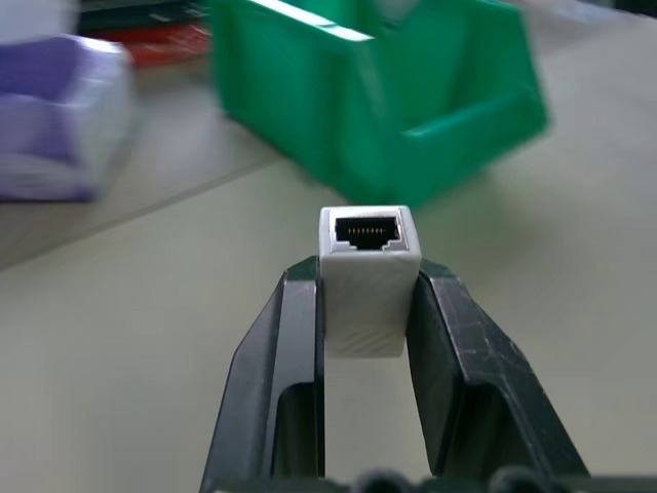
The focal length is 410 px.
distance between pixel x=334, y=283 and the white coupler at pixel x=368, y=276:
7 millimetres
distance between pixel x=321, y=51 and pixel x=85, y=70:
104 millimetres
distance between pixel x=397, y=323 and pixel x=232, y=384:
43 millimetres
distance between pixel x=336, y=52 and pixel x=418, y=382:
130 millimetres
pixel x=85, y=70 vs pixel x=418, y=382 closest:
pixel x=418, y=382
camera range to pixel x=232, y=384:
62 millimetres
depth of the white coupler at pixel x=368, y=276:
84 millimetres
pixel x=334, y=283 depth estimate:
86 millimetres
